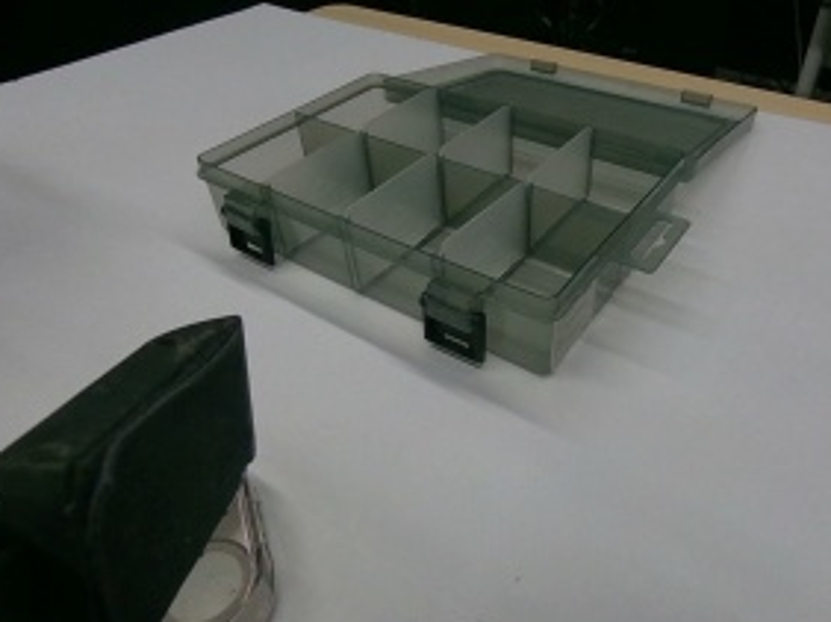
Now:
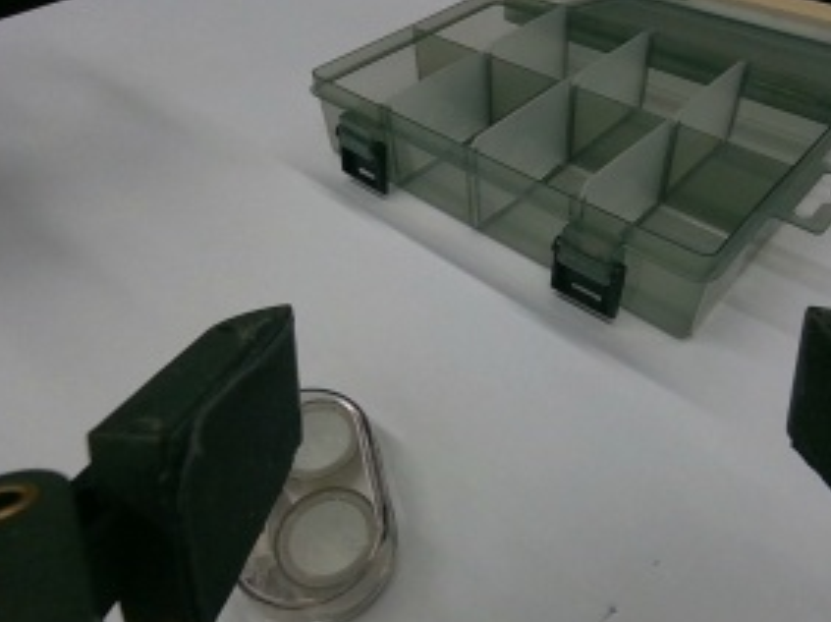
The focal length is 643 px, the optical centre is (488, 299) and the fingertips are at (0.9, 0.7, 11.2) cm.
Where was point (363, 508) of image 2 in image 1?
[240, 555]
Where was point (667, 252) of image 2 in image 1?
[517, 298]
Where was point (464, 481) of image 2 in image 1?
[341, 524]
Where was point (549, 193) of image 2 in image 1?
[417, 254]
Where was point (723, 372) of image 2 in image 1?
[582, 403]
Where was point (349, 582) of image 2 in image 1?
out of view
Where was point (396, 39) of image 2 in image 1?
[279, 124]
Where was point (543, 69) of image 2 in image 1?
[414, 143]
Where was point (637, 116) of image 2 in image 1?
[506, 180]
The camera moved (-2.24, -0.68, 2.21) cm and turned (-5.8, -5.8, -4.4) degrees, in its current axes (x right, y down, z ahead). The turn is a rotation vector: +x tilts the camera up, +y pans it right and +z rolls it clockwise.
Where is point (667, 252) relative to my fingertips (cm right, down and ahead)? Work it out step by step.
In image 1: (517, 298)
Lens distortion: small
Without the rotation = (517, 298) rotated by (5.8, 5.8, 4.4) degrees = (586, 237)
Parallax in x = 586 - 667 = -81 px
Pixels from centre = 586 - 488 = 98 px
Depth = (focal length · move right - pixels from centre · move ahead) / parallax = (643 · (-2.24) - 98 · 2.21) / (-81) = (-1440.32 - 216.58) / (-81) = -1656.9 / (-81) = 20.5 cm
Right of the camera = (x - centre x) · depth / focal length = (667 - 488) · 20.5 / 643 = 5.7 cm
Down from the camera = (y - centre y) · depth / focal length = (252 - 299) · 20.5 / 643 = -1.5 cm
Offset = (right, down, depth) - fingertips = (5.7, -1.5, 20.5) - (0.9, 0.7, 11.2) = (4.8, -2.2, 9.3) cm
Between the fingers? no
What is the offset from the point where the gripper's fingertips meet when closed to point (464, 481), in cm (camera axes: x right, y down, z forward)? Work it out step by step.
In image 1: (341, 524)
Lens distortion: small
Without the rotation = (341, 524) rotated by (5.8, 5.8, 4.4) degrees = (398, 441)
Parallax in x = 398 - 464 = -66 px
Pixels from centre = 398 - 488 = -90 px
Depth = (focal length · move right - pixels from centre · move ahead) / parallax = (643 · (-2.24) - (-90) · 2.21) / (-66) = (-1440.32 - (-198.9)) / (-66) = -1241.42 / (-66) = 18.8 cm
Right of the camera = (x - centre x) · depth / focal length = (464 - 488) · 18.8 / 643 = -0.7 cm
Down from the camera = (y - centre y) · depth / focal length = (481 - 299) · 18.8 / 643 = 5.3 cm
Offset = (right, down, depth) - fingertips = (-0.7, 5.3, 18.8) - (0.9, 0.7, 11.2) = (-1.6, 4.6, 7.6) cm
Between the fingers? no
